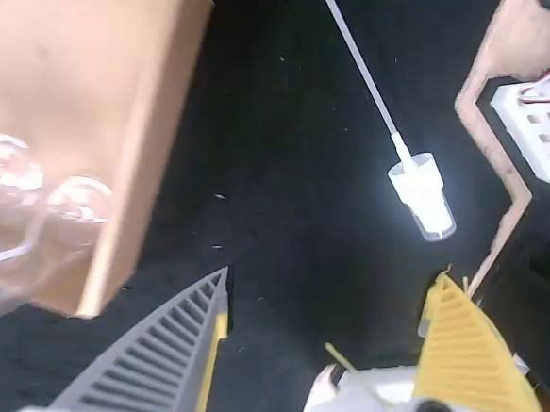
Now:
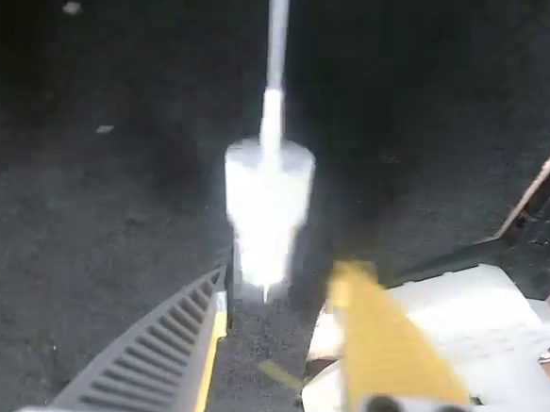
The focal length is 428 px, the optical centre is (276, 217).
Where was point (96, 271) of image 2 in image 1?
hidden
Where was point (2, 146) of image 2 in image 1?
[183, 250]
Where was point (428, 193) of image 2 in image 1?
[400, 311]
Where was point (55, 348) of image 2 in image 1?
hidden
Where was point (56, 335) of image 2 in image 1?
hidden
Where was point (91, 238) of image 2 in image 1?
hidden
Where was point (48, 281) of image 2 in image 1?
hidden
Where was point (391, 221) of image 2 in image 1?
[378, 324]
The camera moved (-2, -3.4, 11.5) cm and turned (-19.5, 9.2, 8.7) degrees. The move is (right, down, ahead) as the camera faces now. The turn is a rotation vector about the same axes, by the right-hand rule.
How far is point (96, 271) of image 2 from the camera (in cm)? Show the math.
In image 1: hidden, so can't triangulate
Depth by eye ≈ 14.9 cm
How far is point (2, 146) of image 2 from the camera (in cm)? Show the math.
In image 1: (183, 250)
Lens distortion: small
Without the rotation = (183, 250) rotated by (19.5, -9.2, -8.7) degrees = (99, 121)
Shift in x = 99 - 2 = 97 px
Pixels from centre = 99 - 276 = -177 px
Depth = (focal length × move right - pixels from centre × move ahead) / shift = (428 × (-2) - (-177) × 11.5) / 97 = (-856 - (-2035.5)) / 97 = 1179.5 / 97 = 12.2 cm
